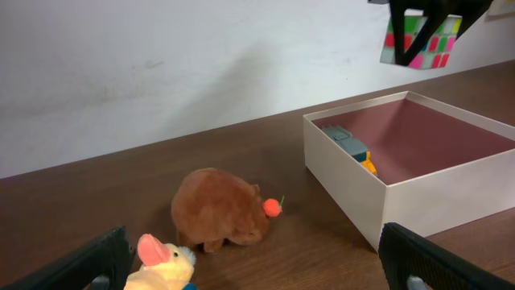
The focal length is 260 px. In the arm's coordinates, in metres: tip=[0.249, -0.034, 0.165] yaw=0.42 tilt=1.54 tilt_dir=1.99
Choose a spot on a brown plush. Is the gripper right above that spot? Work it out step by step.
Brown plush: at (217, 202)
Spot straight below the gripper: below the image
Offset right in the image ≈ -0.058 m
Offset up in the image ≈ 0.153 m
Image right, in the arm's axes = (cos(yaw), sin(yaw)) = (cos(0.42), sin(0.42)) = (0.913, 0.408)
Image up, in the arm's axes = (-sin(yaw), cos(yaw)) = (-0.408, 0.913)
Move = offset right · image right + offset up · image up = -0.058 · (0.913, 0.408) + 0.153 · (-0.408, 0.913) = (-0.115, 0.116) m
Goal = tip + move = (0.249, -0.034) + (-0.115, 0.116) = (0.134, 0.082) m
Length of the move = √((-0.115)² + 0.116²) = 0.163 m
Lined up (within 0.02 m)? 0.163 ≥ 0.02, so no
